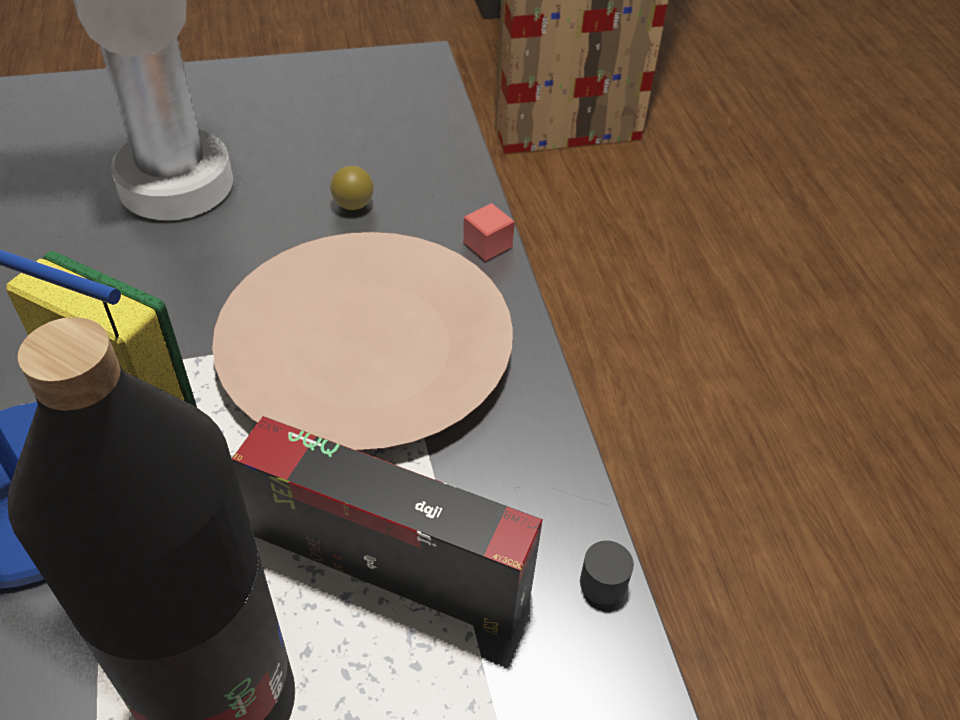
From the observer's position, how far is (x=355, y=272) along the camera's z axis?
79.2cm

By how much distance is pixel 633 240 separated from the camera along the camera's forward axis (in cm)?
189.7

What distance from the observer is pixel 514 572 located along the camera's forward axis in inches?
20.49

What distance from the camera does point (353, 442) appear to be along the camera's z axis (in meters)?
0.660

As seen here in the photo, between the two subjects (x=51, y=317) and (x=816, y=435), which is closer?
(x=51, y=317)

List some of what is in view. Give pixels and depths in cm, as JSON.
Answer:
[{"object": "bottle", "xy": [145, 536], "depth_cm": 35.1}, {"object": "box", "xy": [389, 526], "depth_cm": 54.1}]

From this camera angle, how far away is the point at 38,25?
238.4 cm

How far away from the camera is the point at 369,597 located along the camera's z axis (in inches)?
23.64

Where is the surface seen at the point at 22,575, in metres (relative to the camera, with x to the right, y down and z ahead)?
(-0.292, 0.137, 0.589)

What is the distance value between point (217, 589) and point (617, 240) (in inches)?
62.45

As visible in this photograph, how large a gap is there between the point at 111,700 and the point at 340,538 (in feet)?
0.535

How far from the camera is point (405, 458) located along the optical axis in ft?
2.214

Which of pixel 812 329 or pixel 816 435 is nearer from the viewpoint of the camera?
pixel 816 435

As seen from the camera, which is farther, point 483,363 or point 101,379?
point 483,363

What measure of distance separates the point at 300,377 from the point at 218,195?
0.771ft

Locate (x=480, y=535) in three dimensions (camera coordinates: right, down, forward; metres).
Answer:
(0.000, 0.101, 0.532)

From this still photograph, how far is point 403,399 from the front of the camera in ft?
2.317

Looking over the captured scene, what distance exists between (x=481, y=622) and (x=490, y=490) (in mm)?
107
